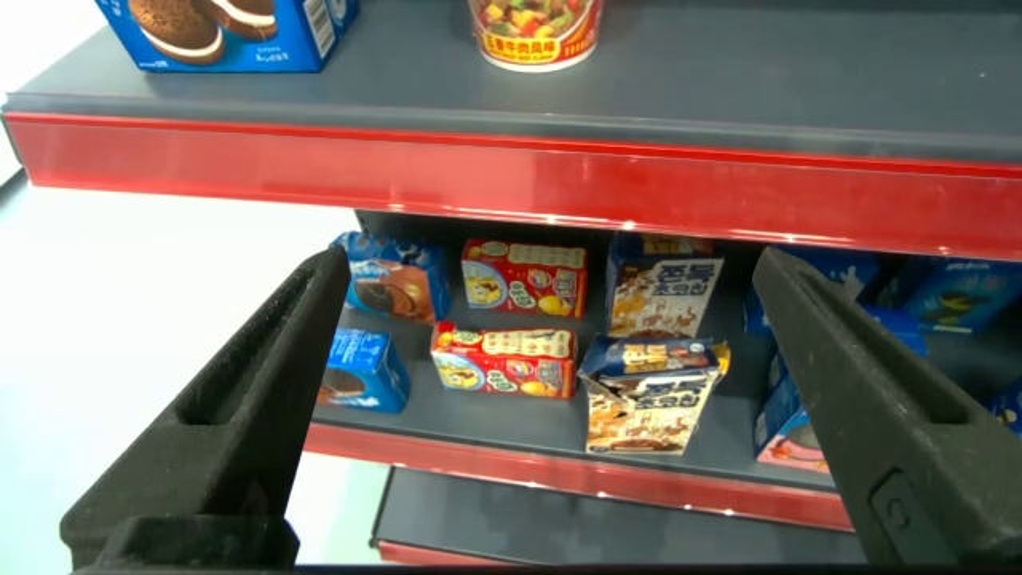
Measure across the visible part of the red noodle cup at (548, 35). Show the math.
Real size ≈ 5.9 cm
Edges: (476, 35), (596, 35)
Size in pixels = 596 - 476 = 120 px
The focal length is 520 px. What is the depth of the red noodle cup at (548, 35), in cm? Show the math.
Depth = focal length · real size / size in pixels = 520 · 5.9 / 120 = 25.6 cm
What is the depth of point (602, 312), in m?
0.634
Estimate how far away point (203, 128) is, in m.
0.252
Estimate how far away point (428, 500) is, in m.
0.845
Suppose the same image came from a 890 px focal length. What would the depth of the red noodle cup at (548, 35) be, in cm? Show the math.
Depth = focal length · real size / size in pixels = 890 · 5.9 / 120 = 43.8 cm
